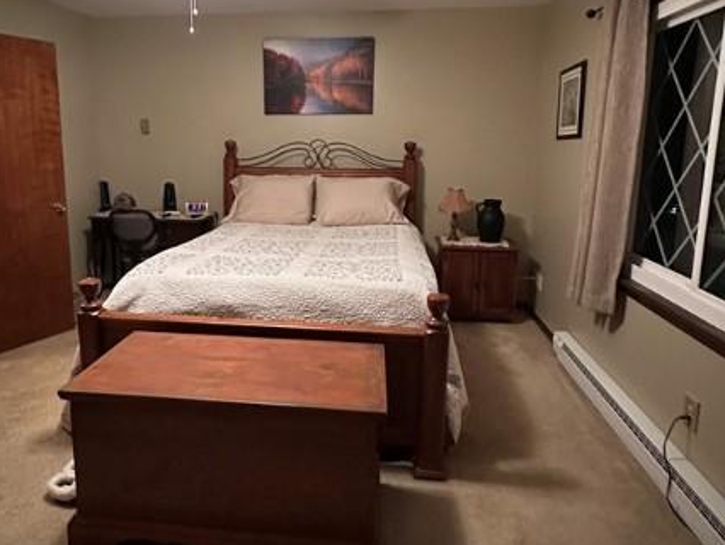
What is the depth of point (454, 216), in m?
3.83
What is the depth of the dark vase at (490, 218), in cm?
388.5
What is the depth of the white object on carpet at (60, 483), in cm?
193.6
